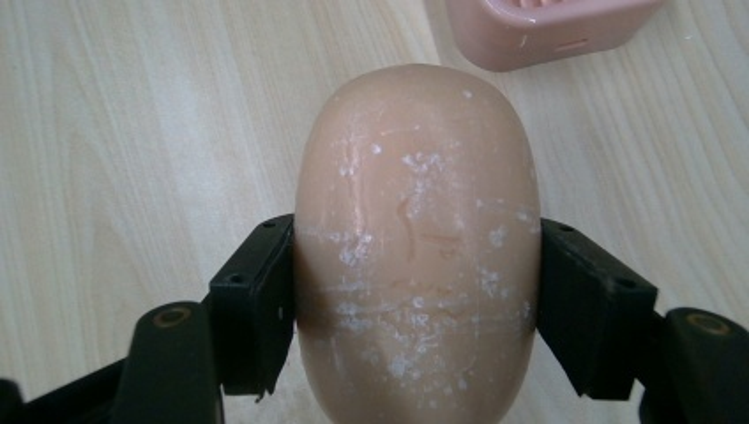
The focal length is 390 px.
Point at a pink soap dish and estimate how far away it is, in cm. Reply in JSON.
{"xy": [513, 34], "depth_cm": 14.5}
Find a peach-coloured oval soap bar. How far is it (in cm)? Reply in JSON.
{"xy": [417, 228], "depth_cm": 7.2}
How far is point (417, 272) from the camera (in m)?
0.072
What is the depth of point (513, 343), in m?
0.077
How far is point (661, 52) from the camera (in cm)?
17.2
